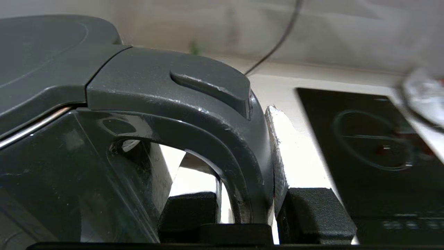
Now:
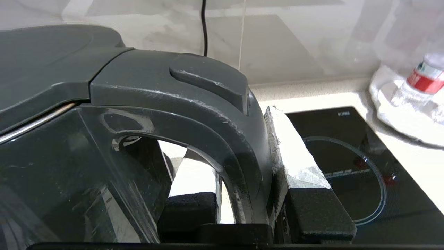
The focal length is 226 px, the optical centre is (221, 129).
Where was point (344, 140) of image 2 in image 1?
[380, 118]
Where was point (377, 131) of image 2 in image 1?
[409, 119]
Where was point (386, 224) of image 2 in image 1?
[411, 175]
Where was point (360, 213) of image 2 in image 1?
[391, 164]
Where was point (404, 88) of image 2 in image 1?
[437, 87]
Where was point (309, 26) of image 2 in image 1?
[370, 23]
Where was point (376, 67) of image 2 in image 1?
[411, 69]
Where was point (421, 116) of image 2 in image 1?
out of view
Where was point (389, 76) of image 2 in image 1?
[423, 75]
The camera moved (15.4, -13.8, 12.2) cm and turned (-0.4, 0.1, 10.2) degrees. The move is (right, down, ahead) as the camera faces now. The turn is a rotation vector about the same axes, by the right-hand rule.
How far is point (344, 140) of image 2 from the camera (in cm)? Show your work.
In image 1: (380, 118)
Lens distortion: small
Corrected for the turn = (380, 118) rotated by (0.4, -0.1, -10.2) degrees = (375, 88)
Shift in y = 88 − 140 = -52 px
Pixels from centre = 88 − 129 = -41 px
Depth = (focal length × move down − pixels from centre × move ahead) / shift = (226 × (-13.8) − (-41) × 12.2) / (-52) = (-3118.8 − (-500.2)) / (-52) = -2618.6 / (-52) = 50.4 cm
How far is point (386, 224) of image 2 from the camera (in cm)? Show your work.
In image 1: (411, 175)
Lens distortion: small
Corrected for the turn = (411, 175) rotated by (0.4, -0.1, -10.2) degrees = (415, 139)
Shift in y = 139 − 224 = -85 px
Pixels from centre = 139 − 129 = 10 px
Depth = (focal length × move down − pixels from centre × move ahead) / shift = (226 × (-13.8) − 10 × 12.2) / (-85) = (-3118.8 − 122) / (-85) = -3240.8 / (-85) = 38.1 cm
